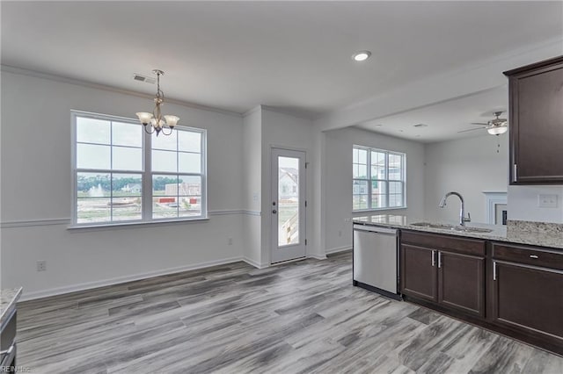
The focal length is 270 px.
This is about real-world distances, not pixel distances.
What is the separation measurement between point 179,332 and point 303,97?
11.4 feet

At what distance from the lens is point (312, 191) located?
5.28m

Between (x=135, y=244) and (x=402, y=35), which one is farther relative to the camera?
(x=135, y=244)

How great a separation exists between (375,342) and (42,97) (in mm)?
4665

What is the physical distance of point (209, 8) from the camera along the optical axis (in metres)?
2.10

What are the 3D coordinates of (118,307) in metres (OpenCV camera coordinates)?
(-1.86, 1.38, 3.04)

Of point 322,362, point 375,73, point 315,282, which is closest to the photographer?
point 322,362

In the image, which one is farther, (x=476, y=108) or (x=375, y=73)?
(x=476, y=108)

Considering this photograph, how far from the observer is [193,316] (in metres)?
2.84

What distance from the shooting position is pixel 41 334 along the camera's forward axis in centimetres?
248

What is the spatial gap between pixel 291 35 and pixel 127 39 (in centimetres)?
155

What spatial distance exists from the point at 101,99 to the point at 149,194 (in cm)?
147

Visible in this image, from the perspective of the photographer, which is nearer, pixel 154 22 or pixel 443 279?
pixel 154 22

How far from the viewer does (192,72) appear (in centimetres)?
323

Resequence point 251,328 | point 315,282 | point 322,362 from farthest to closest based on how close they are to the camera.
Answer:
point 315,282 > point 251,328 > point 322,362

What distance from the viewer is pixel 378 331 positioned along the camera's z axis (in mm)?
2529

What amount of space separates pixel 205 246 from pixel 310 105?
3021 millimetres

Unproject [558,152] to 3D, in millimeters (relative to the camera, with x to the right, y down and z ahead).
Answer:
(2429, -305, 2338)

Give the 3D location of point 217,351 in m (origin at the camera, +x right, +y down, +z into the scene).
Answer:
(-0.54, 1.39, 2.24)

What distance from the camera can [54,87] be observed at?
3.40 meters

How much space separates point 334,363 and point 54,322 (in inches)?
110

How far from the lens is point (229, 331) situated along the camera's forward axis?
8.36 feet

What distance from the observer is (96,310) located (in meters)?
2.97
